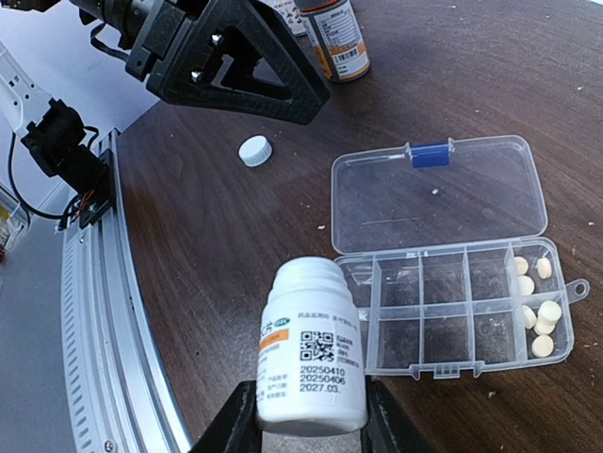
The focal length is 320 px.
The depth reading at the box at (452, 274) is 0.160 m.
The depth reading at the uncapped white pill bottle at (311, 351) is 0.080 m.
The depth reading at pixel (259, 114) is 0.160 m.
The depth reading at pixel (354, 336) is 0.089 m.
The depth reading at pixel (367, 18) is 0.418 m.
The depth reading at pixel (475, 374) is 0.125 m.
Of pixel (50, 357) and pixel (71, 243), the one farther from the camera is pixel (71, 243).
